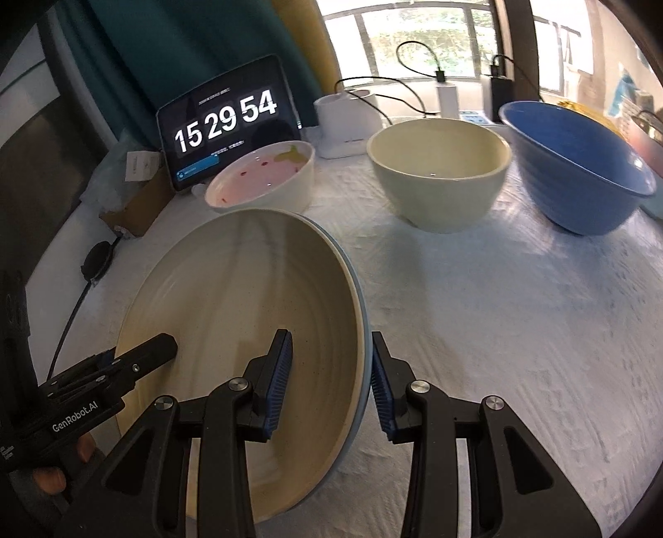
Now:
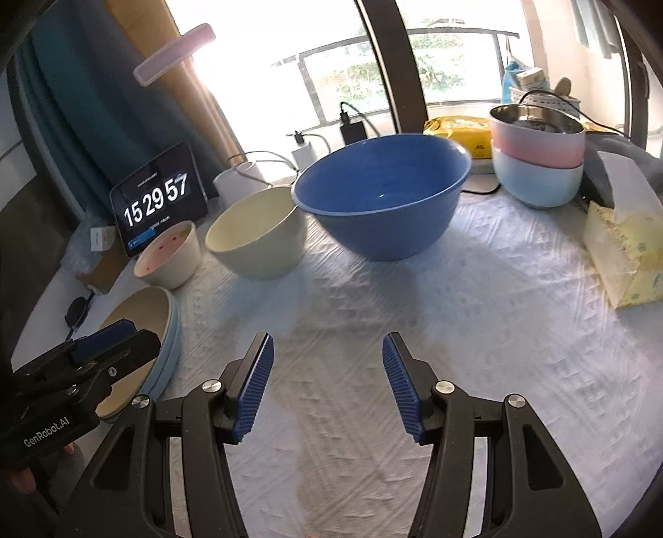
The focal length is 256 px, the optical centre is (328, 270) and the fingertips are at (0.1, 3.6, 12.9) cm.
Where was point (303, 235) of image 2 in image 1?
[501, 186]
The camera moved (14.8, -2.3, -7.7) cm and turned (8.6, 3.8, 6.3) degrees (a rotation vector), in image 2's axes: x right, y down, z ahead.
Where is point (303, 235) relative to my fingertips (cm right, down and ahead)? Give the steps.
Same point in image 1: (501, 186)
Lens distortion: too large to triangulate
Depth by eye ≈ 26.3 cm
Right of the camera = (x − centre x) × depth / focal length = (303 − 328) × 26.3 / 256 = -2.6 cm
Down from the camera = (y − centre y) × depth / focal length = (235 − 270) × 26.3 / 256 = -3.6 cm
Offset = (right, down, depth) − fingertips = (-2.6, -3.6, 26.3) − (0.1, 3.6, 12.9) = (-2.7, -7.2, 13.4) cm
Between the fingers? no
